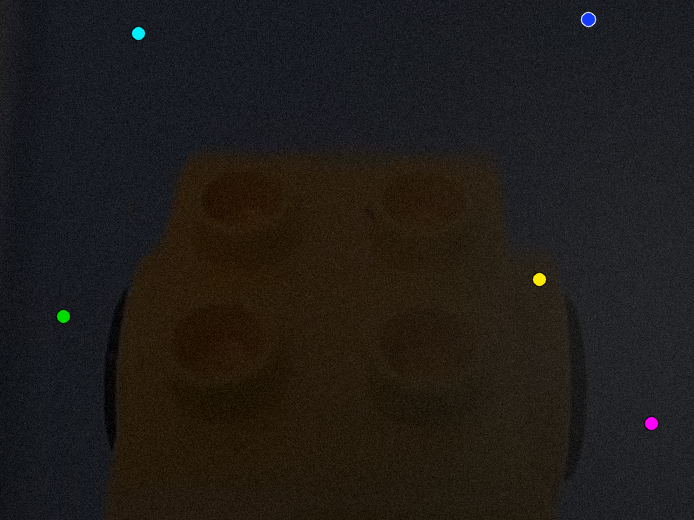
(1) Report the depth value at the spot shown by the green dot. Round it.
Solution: 21 cm, roughly.
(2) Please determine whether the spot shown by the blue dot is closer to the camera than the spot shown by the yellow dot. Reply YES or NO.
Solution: NO.
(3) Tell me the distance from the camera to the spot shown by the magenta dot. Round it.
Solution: About 22 cm from the camera.
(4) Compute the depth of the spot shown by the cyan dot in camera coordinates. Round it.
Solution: That's 26 cm.
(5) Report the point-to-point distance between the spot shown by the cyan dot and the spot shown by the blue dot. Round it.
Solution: Roughly 14 cm.
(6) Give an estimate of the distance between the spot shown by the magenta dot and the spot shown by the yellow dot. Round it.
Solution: roughly 14 cm
